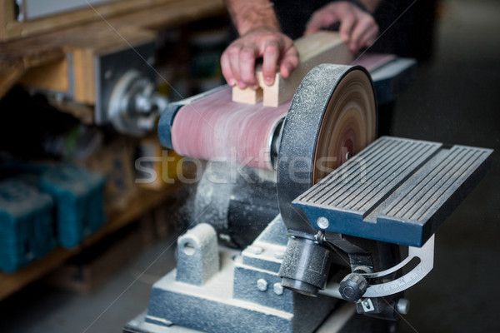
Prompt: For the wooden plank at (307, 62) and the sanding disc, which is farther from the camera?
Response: the wooden plank

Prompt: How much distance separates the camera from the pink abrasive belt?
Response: 1.28 metres

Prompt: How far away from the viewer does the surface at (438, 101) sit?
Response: 1.34 metres

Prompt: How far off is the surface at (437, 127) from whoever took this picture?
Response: 1.34 metres

